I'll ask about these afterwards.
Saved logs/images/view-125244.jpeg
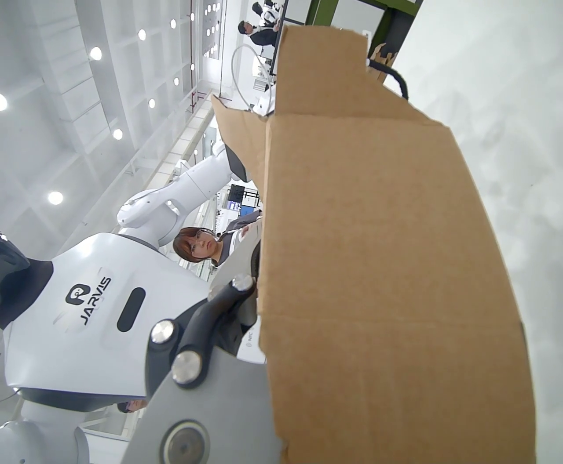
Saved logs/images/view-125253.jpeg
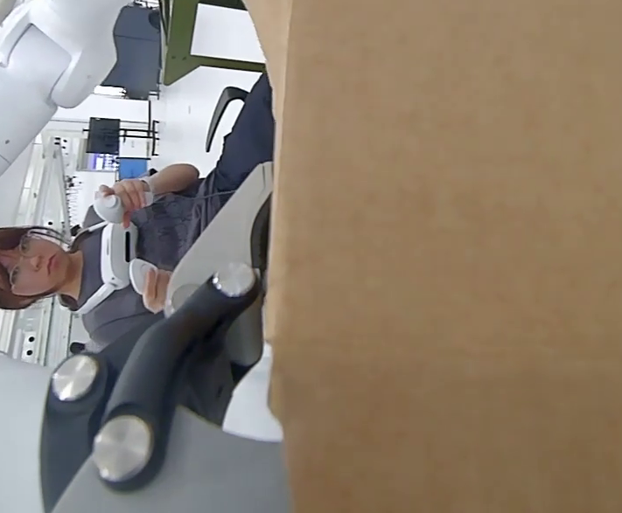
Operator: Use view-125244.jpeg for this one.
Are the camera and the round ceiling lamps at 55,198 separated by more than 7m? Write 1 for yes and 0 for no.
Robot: 0
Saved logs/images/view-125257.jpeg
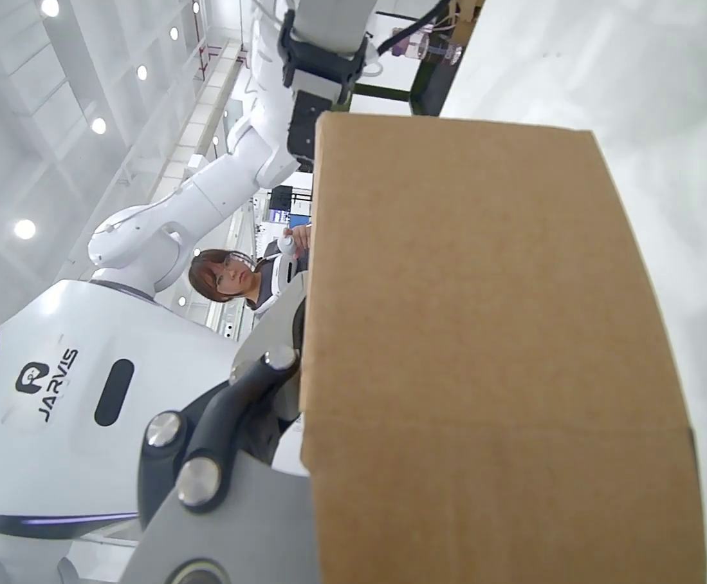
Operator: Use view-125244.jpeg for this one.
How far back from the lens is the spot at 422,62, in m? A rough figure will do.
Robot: Looking through the camera, the spot at 422,62 is about 0.4m away.
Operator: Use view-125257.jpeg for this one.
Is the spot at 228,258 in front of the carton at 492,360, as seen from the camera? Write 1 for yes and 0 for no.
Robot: 0
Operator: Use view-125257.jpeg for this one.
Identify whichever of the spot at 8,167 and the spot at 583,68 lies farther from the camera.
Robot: Of the spot at 8,167 and the spot at 583,68, the one with the larger depth is the spot at 8,167.
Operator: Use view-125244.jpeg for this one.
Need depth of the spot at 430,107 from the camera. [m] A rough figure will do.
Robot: The spot at 430,107 has a depth from the camera of 0.3m.
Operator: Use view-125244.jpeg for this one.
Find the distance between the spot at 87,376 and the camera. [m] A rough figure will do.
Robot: The z-distance from the camera to the spot at 87,376 is 0.3m.
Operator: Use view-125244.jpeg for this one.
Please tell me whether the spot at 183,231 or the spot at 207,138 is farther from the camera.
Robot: Of the pair the spot at 183,231 and the spot at 207,138, the one farther out is the spot at 207,138.
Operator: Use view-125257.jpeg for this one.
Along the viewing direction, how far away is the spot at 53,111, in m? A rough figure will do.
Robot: The distance between the camera and the spot at 53,111 comes out to 3.3m.
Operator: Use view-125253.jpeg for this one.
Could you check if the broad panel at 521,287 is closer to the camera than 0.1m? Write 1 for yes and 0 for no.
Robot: 1
